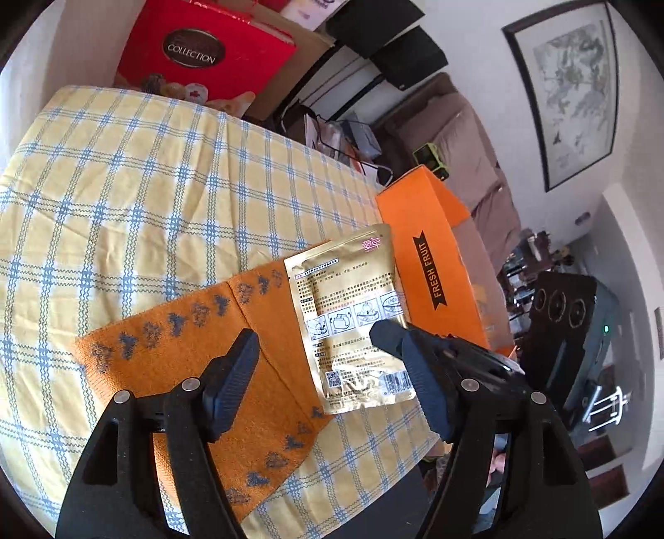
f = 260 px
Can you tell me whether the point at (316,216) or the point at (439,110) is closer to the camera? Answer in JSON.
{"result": "point at (316,216)"}

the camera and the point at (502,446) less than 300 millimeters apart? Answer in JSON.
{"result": true}

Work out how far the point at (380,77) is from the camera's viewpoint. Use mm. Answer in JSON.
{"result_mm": 690}

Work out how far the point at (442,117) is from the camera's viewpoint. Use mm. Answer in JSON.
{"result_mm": 819}

